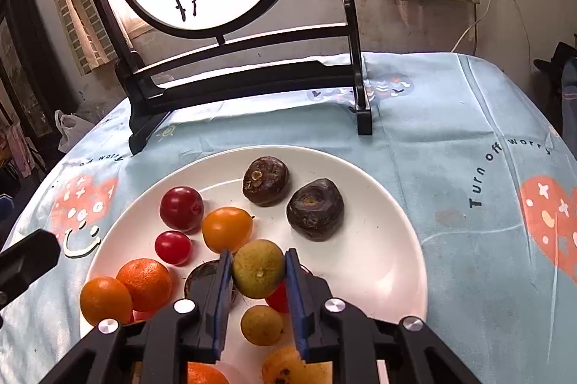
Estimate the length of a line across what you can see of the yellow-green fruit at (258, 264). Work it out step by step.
Real size ≈ 2.7 cm
Endpoints: (258, 239), (258, 299)
Size in the image = 299 - 239 = 60 px
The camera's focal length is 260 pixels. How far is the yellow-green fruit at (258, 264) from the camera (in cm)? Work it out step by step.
Distance = focal length * real size / size in the image = 260 * 2.7 / 60 = 11.7 cm
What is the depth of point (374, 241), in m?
0.169
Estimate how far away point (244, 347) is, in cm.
14.8
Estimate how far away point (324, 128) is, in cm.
29.6
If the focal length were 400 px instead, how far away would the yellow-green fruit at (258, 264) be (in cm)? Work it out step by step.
Distance = focal length * real size / size in the image = 400 * 2.7 / 60 = 18.0 cm
